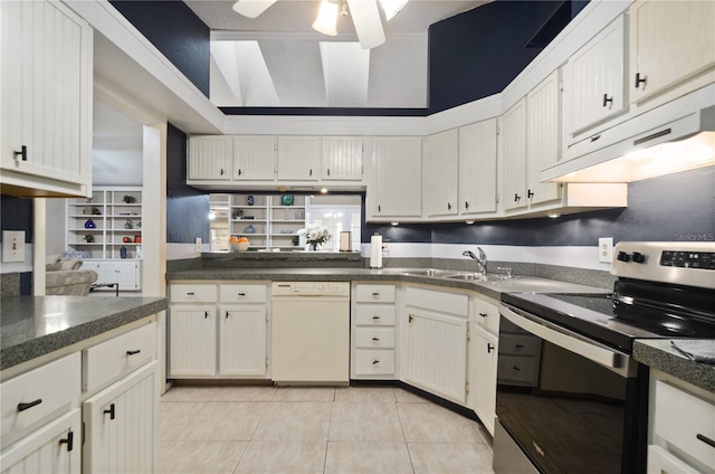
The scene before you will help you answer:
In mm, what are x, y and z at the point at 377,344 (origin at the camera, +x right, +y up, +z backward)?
(159, -876, -2594)

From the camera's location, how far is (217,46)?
3936 mm

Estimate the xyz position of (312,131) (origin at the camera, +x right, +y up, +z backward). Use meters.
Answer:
(-0.41, 0.97, -2.92)

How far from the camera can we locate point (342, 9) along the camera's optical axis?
1867 millimetres

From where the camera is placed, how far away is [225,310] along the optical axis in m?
2.56

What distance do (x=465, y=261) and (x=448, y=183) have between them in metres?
0.71

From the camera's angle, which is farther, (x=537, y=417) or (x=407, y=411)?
(x=407, y=411)

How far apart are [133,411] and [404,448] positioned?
142 cm

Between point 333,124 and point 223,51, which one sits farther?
point 223,51

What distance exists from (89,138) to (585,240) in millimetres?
2664

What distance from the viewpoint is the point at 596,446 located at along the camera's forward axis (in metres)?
0.97

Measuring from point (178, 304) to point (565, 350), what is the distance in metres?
2.61

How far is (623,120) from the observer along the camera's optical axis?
130 cm

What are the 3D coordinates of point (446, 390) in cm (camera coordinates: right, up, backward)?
(62, -108, -224)

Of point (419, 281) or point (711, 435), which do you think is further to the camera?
point (419, 281)

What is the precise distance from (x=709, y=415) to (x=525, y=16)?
2896 millimetres

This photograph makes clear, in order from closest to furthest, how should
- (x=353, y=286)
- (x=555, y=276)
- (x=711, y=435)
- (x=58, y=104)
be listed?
(x=711, y=435)
(x=58, y=104)
(x=555, y=276)
(x=353, y=286)

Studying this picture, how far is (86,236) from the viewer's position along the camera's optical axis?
24.0 ft

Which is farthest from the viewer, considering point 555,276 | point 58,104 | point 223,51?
point 223,51

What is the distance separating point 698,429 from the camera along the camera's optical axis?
686 mm

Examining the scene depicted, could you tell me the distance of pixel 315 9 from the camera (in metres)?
2.75

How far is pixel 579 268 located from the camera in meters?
1.99

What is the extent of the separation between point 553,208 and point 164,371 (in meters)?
3.01
